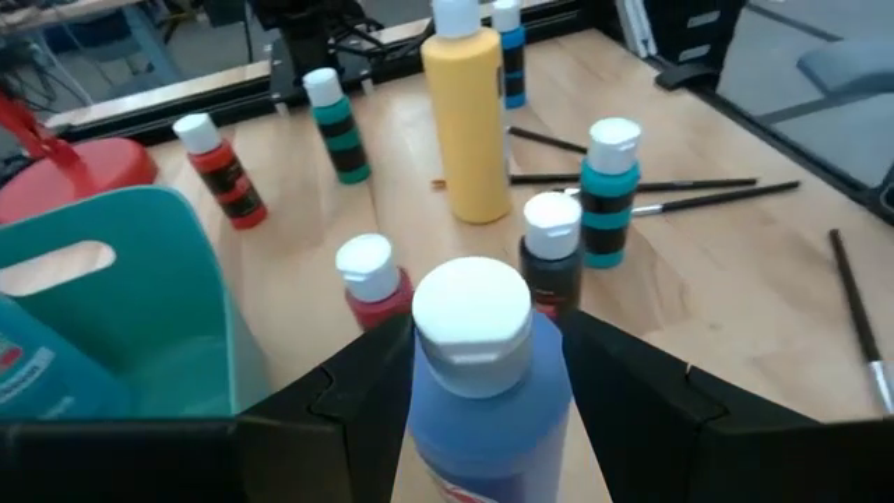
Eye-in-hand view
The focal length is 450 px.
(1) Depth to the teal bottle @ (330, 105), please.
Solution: 37.3 cm.
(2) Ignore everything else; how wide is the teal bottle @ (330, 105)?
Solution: 3.1 cm.
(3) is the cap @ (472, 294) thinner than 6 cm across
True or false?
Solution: True.
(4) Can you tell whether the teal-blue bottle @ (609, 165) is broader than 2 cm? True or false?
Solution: True.
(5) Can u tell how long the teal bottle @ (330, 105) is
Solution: 10.0 cm.
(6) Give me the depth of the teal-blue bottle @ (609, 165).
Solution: 25.7 cm.
